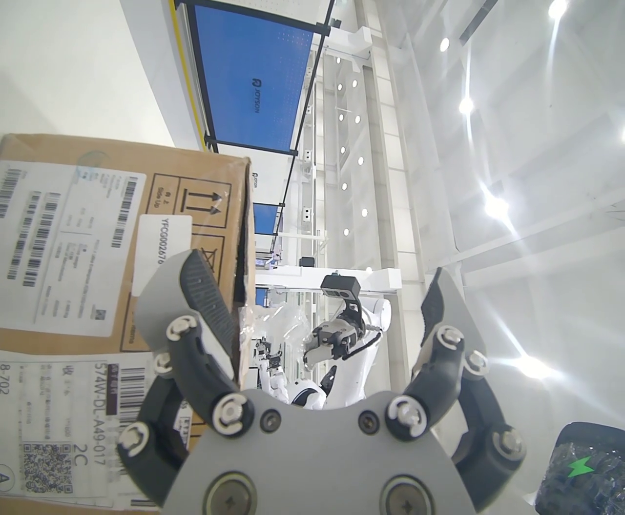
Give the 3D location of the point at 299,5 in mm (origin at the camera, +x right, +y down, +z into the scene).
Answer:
(-145, -1841, 1584)

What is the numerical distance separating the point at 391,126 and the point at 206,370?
6233 mm

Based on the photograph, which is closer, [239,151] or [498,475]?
[498,475]

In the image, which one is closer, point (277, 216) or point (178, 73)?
point (178, 73)

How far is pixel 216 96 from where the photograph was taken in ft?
7.326

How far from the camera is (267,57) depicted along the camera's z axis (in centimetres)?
192.3

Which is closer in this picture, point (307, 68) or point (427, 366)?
point (427, 366)

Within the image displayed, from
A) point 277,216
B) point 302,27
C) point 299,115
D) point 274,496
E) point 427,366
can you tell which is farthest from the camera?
point 277,216

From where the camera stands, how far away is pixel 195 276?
0.097 meters

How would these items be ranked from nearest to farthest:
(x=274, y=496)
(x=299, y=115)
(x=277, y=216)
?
(x=274, y=496), (x=299, y=115), (x=277, y=216)

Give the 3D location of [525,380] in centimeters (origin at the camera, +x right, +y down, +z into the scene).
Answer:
(258.9, 155.2, 274.0)

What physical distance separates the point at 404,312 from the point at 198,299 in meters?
4.940

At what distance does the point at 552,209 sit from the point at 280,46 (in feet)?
11.248

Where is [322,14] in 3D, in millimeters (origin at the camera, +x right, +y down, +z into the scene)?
(20, -1834, 1649)

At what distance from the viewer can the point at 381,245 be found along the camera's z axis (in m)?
5.407

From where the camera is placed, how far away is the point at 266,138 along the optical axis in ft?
9.018

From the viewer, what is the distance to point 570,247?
2.444m

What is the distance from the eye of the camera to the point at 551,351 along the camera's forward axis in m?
2.531

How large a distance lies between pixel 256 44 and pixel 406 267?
418.0cm

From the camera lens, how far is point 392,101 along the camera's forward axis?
5.378 m

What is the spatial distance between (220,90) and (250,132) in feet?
1.748

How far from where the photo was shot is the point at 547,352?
2.563 metres

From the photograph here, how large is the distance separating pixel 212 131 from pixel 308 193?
13.374 feet
